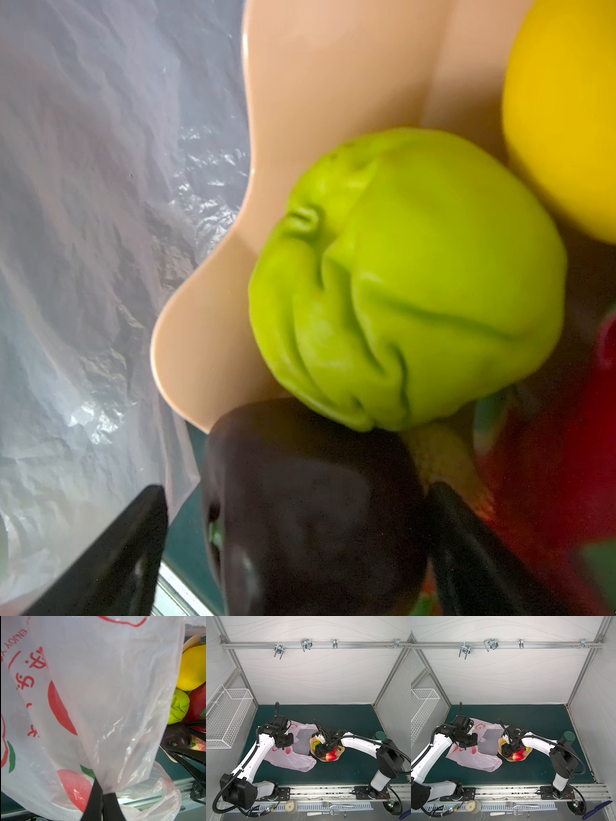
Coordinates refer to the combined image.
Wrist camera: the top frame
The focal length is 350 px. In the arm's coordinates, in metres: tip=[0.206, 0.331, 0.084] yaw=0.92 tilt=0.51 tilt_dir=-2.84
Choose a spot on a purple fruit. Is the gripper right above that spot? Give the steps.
Purple fruit: pixel (308, 533)
Where the gripper would land: (287, 507)
Gap right in the image ≈ 0.013 m
Gap up in the image ≈ 0.011 m (as if seen from straight overhead; perspective puts the point's pixel below the landing spot)
Image right, in the arm's axes = (cos(yaw), sin(yaw)) = (cos(0.92), sin(0.92)) = (0.606, 0.796)
Image up, in the arm's axes = (-sin(yaw), cos(yaw)) = (-0.796, 0.606)
Move = gap right × image right + gap up × image up = 0.013 × (0.606, 0.796) + 0.011 × (-0.796, 0.606) = (-0.001, 0.017) m
New position = tip + move = (0.206, 0.331) + (-0.001, 0.017) = (0.205, 0.348) m
Length of the move = √((-0.001)² + 0.017²) = 0.017 m
Lined up (within 0.02 m)? 0.017 < 0.02, so yes
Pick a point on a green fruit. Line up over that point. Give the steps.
Green fruit: pixel (412, 283)
Where the gripper would land: (287, 507)
Gap right in the image ≈ 0.029 m
Gap up in the image ≈ 0.059 m
Image right, in the arm's axes = (cos(yaw), sin(yaw)) = (cos(0.92), sin(0.92)) = (0.606, 0.796)
Image up, in the arm's axes = (-sin(yaw), cos(yaw)) = (-0.796, 0.606)
Move = gap right × image right + gap up × image up = 0.029 × (0.606, 0.796) + 0.059 × (-0.796, 0.606) = (-0.029, 0.059) m
New position = tip + move = (0.206, 0.331) + (-0.029, 0.059) = (0.177, 0.390) m
Length of the move = √((-0.029)² + 0.059²) = 0.066 m
Lined up already (within 0.02 m)? 0.066 ≥ 0.02, so no
